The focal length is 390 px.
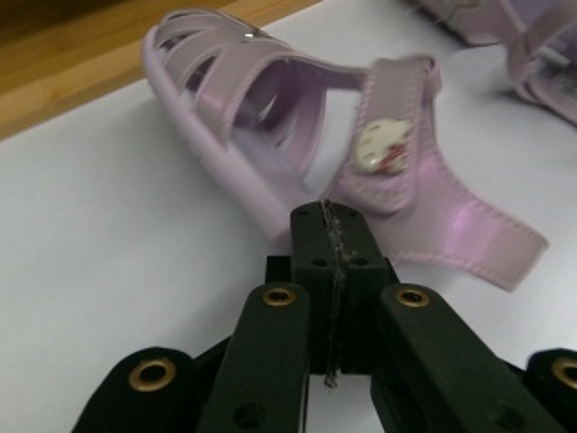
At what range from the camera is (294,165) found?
18.2cm

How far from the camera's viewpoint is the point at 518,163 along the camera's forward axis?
0.649 feet

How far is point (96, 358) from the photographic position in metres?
0.146

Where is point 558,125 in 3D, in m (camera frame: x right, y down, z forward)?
(0.148, -0.050, 0.212)

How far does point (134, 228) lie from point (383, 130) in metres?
0.117

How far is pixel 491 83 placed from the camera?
0.745ft

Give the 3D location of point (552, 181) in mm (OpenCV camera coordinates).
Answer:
(131, -18, 193)

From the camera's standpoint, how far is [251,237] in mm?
173

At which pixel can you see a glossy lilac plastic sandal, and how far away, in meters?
(332,154), 0.198 meters

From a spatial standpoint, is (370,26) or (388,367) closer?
(388,367)

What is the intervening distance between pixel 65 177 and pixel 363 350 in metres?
0.167

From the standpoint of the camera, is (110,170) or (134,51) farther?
(134,51)

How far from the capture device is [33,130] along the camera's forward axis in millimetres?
202

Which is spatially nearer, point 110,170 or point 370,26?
point 110,170

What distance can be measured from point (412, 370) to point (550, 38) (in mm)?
188

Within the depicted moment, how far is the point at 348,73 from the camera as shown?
0.163 meters

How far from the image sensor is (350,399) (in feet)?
0.464

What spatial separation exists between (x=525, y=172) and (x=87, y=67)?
9.36 inches
